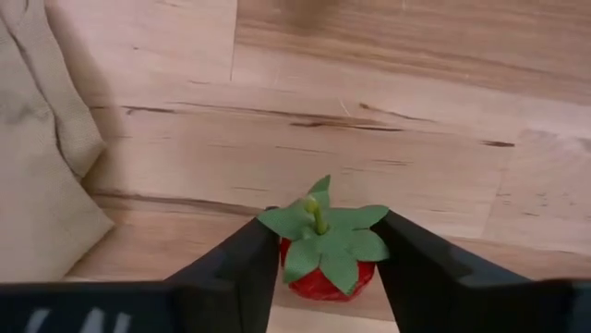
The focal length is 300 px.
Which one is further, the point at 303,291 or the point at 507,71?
the point at 507,71

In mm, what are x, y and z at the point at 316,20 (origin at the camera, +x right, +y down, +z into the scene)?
(5, -49, 101)

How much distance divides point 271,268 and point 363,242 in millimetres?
28

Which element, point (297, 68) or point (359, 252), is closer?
point (359, 252)

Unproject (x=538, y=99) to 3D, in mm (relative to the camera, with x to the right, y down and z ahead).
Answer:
(89, -25, 110)

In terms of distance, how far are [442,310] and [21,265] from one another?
0.511 ft

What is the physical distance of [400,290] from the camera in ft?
0.27

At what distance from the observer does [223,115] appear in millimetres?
109

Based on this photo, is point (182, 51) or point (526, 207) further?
point (526, 207)

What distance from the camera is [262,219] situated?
0.09 metres

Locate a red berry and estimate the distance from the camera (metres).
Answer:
(322, 254), 0.084 metres

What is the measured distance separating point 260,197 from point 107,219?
5.8cm

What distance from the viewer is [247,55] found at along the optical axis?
103 mm

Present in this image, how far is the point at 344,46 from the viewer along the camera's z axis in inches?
4.07

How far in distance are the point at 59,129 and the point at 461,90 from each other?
0.14 metres

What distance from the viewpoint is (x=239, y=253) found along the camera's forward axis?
0.07 metres

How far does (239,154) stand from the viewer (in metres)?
0.11

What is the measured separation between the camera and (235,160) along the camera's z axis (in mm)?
114
